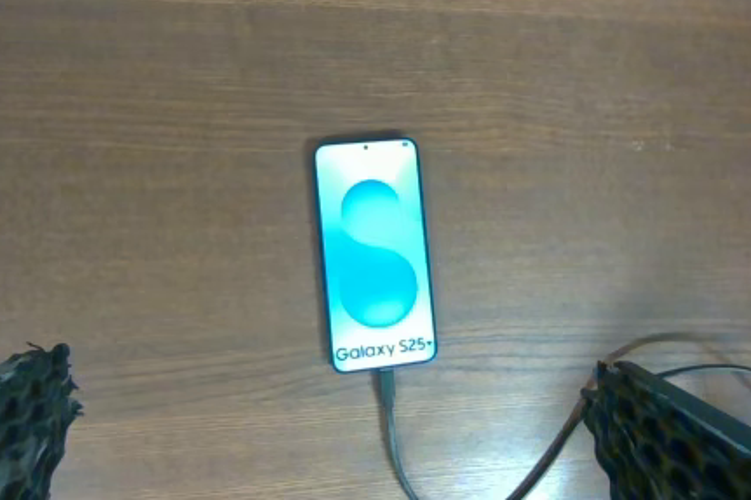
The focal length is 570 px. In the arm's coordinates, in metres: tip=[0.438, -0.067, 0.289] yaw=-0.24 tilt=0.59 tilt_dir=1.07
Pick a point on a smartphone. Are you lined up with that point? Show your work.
Smartphone: at (377, 276)
Going straight down, the gripper lands at: (262, 281)
Gap right in the image ≈ 0.079 m
Gap up in the image ≈ 0.005 m
Image right, in the arm's axes = (cos(yaw), sin(yaw)) = (cos(-0.24), sin(-0.24)) = (0.971, -0.238)
Image up, in the arm's axes = (-sin(yaw), cos(yaw)) = (0.238, 0.971)
Move = gap right × image right + gap up × image up = 0.079 × (0.971, -0.238) + 0.005 × (0.238, 0.971) = (0.078, -0.014) m
Goal = tip + move = (0.438, -0.067) + (0.078, -0.014) = (0.516, -0.081) m
Distance to move = √(0.078² + (-0.014)²) = 0.079 m
Lined up (within 0.02 m)? 0.079 ≥ 0.02, so no
